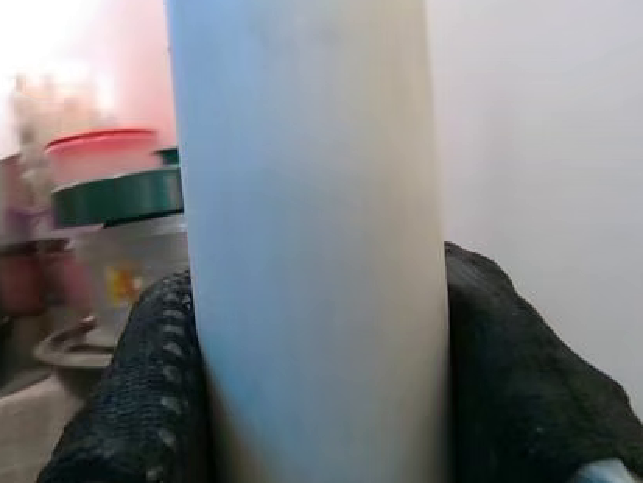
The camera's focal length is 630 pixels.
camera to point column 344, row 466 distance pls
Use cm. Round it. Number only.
7
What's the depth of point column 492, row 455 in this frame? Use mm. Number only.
65
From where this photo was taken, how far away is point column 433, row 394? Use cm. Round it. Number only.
7
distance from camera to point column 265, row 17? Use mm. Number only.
65
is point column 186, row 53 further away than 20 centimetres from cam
No.
